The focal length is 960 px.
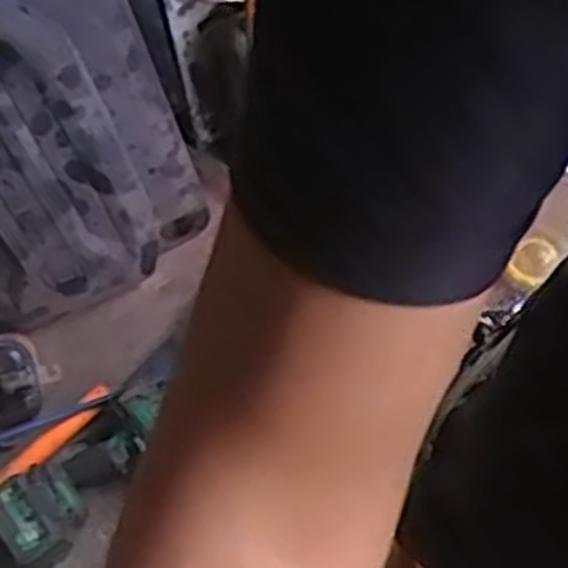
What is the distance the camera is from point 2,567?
1.402 m

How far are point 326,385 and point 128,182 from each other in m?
1.203

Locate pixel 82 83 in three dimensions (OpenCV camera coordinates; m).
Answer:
(-0.262, -0.259, 1.253)

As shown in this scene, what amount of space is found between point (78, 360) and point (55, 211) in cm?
25.7

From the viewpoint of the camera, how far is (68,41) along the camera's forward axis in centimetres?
119.5

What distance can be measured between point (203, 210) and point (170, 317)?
0.599ft

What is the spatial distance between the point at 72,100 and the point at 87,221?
0.667 ft

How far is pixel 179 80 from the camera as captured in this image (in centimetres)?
153.5

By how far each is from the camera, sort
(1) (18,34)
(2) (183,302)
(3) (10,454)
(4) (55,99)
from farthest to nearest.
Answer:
(2) (183,302) → (3) (10,454) → (4) (55,99) → (1) (18,34)

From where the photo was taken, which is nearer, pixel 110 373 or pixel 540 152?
pixel 540 152

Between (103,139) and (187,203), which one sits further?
(187,203)

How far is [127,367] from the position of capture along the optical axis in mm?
1505

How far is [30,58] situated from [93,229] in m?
0.309

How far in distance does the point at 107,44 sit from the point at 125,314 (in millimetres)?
463

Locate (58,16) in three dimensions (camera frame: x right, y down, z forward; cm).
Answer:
(-26.7, -31.6, 114.5)

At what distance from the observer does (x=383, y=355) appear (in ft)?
0.782

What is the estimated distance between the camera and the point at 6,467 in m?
1.411

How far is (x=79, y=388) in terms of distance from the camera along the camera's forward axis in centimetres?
147.3

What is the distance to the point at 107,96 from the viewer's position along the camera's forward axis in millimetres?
1305

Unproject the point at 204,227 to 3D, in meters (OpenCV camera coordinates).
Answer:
(-0.137, -0.097, 1.654)

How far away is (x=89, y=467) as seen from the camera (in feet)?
4.594

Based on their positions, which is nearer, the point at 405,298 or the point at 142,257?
the point at 405,298

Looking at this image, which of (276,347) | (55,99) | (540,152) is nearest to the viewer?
(540,152)
